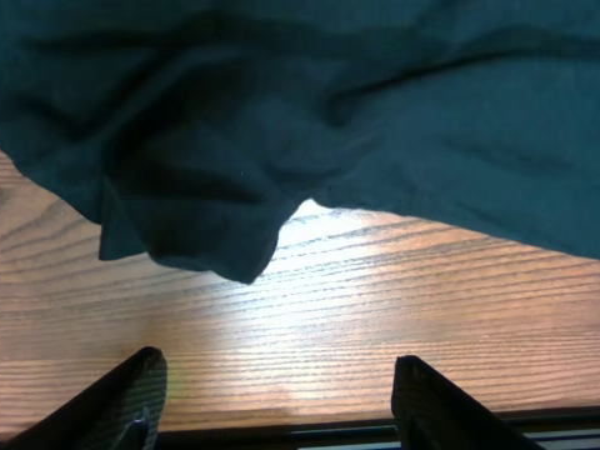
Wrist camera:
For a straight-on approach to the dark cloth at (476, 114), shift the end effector 9.4 centimetres to the right and 3.5 centimetres up.
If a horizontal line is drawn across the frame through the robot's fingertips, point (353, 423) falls below it.
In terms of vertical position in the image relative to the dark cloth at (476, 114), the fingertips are further down.
